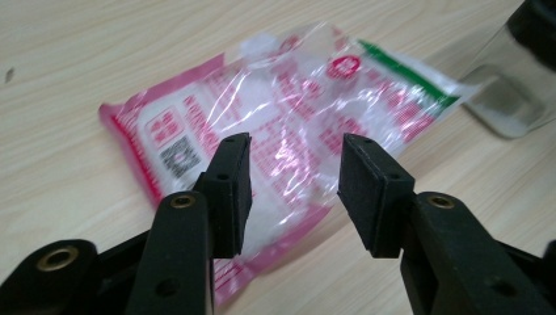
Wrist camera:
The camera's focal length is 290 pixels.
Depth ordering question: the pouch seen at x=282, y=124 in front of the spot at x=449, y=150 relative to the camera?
Yes.
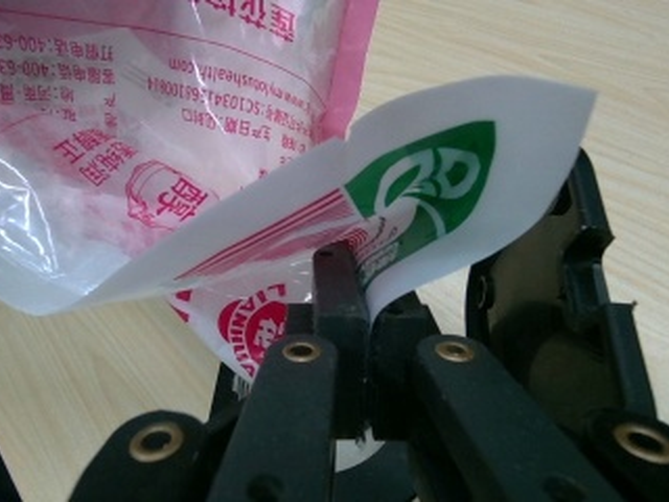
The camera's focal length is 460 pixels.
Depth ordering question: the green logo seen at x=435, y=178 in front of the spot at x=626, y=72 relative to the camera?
Yes.
